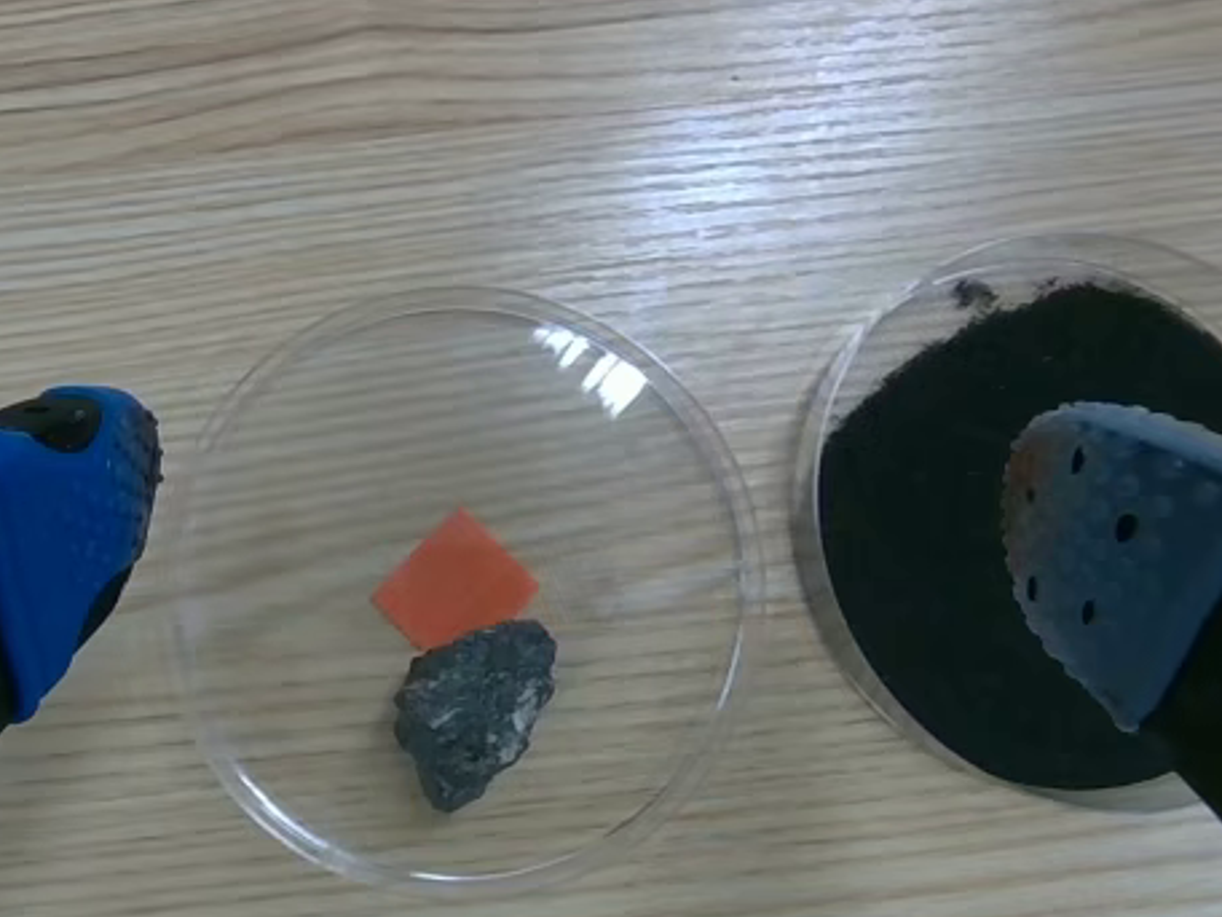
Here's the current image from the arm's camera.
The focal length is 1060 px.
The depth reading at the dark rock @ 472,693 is 15.0 cm.
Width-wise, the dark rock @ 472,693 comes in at 2.4 cm.
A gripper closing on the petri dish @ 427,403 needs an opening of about 9.5 cm.
